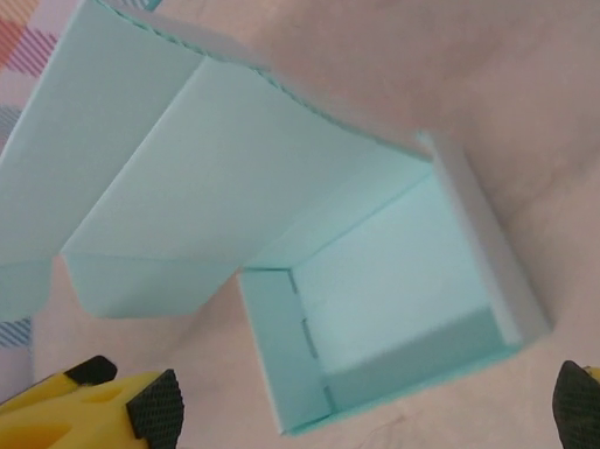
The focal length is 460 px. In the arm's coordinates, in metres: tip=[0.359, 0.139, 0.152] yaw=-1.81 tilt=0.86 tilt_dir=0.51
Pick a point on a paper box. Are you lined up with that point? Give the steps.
Paper box: at (162, 163)
Where the gripper would land if lowered vertically: (566, 330)
Gap right in the picture ~ -0.105 m
Gap up in the picture ~ 0.067 m
Picture right, in the arm's axes = (cos(yaw), sin(yaw)) = (cos(-1.81), sin(-1.81)) = (-0.237, -0.972)
Picture up, in the arm's axes = (-sin(yaw), cos(yaw)) = (0.972, -0.237)
Move = gap right * picture right + gap up * picture up = -0.105 * (-0.237, -0.972) + 0.067 * (0.972, -0.237) = (0.090, 0.086) m
New position = tip + move = (0.359, 0.139) + (0.090, 0.086) = (0.449, 0.225) m
Distance to move = sqrt(0.090**2 + 0.086**2) = 0.124 m
Lined up (within 0.02 m)? 0.124 >= 0.02, so no
